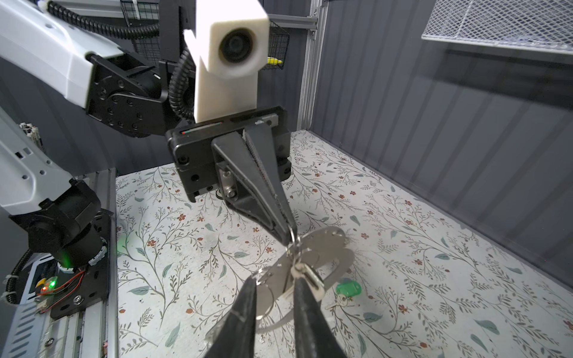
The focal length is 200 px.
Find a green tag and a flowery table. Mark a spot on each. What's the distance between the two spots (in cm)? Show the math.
Green tag: at (348, 290), depth ~ 35.9 cm
Flowery table: at (434, 272), depth ~ 39.7 cm
Difference in the image plane ~ 18.6 cm
Depth difference = 39.7 - 35.9 = 3.8 cm
Total distance = sqrt(difference in the image plane**2 + depth difference**2) = sqrt(18.6**2 + 3.8**2) = 19.0 cm
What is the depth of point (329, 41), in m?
0.735
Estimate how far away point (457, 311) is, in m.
0.344
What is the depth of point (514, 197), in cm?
43.9
